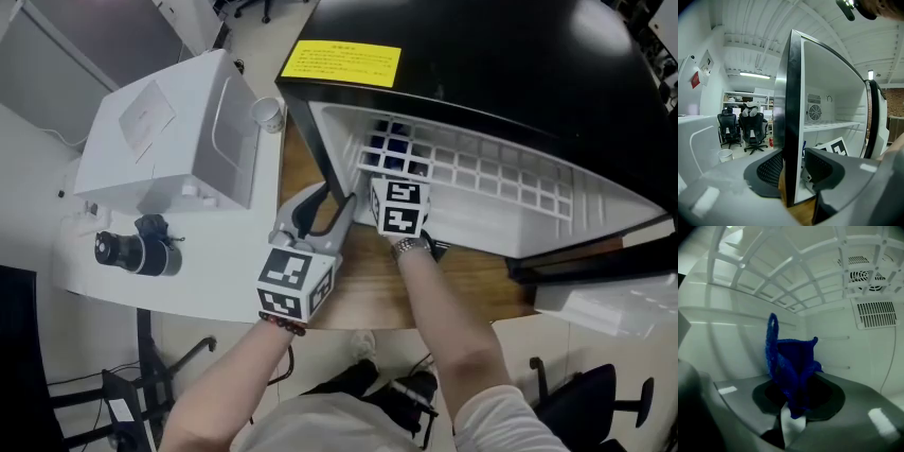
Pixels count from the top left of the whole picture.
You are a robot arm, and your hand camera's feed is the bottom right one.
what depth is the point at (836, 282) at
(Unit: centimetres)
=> 9.7 cm.
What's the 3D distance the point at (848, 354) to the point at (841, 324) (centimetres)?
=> 6.0 cm.
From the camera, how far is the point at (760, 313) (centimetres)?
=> 8.4 cm.
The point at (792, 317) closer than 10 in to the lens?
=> Yes.
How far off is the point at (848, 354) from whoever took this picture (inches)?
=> 3.8 in.
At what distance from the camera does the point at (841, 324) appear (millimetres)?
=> 105 mm.
